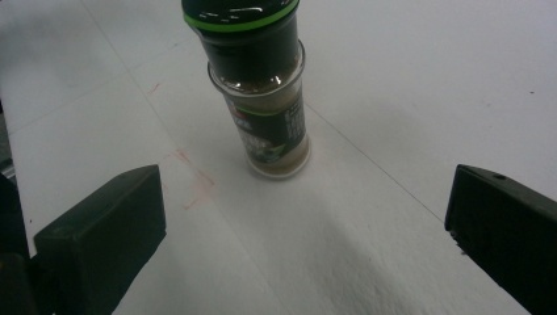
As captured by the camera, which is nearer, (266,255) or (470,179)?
(470,179)

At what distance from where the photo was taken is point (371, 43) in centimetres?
23.2

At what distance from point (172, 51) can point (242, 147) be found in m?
0.13

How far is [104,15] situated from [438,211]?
1.205 ft

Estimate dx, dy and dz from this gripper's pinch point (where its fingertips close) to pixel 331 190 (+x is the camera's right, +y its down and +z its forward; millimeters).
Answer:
(23, 14, 57)

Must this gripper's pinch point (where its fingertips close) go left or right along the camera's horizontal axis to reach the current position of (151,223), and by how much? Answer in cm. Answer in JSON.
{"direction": "left", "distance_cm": 4.5}

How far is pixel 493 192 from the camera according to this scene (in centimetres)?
7.3

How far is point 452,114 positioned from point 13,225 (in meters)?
0.30

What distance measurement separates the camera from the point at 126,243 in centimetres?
6.9

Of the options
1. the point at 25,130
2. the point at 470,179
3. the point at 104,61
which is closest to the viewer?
the point at 470,179

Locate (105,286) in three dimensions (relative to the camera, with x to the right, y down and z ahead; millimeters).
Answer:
(-37, 28, 61)

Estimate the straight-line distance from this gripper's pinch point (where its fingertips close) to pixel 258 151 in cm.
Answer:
4.5

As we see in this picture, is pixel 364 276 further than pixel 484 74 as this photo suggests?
No

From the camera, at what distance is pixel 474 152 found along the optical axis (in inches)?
6.70

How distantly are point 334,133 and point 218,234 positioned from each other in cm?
9.7

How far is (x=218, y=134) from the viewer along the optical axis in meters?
0.20

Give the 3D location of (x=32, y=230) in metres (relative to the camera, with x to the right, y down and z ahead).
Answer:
(-0.157, 0.047, 0.181)

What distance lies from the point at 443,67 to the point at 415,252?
141 millimetres

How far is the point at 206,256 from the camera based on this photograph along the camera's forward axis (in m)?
0.16

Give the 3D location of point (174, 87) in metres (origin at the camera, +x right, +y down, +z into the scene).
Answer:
(-0.086, -0.058, 0.235)

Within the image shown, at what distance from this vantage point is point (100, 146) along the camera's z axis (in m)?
0.21

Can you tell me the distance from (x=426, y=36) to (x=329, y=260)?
0.642 ft

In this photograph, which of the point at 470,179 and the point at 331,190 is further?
the point at 331,190

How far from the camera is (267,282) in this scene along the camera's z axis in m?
0.15

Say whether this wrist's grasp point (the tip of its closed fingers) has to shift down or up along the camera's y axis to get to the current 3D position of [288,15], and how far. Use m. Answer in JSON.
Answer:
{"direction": "up", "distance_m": 0.053}

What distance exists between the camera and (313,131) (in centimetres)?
19.4

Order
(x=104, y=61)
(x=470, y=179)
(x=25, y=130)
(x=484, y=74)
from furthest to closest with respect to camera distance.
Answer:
(x=104, y=61) > (x=25, y=130) > (x=484, y=74) > (x=470, y=179)
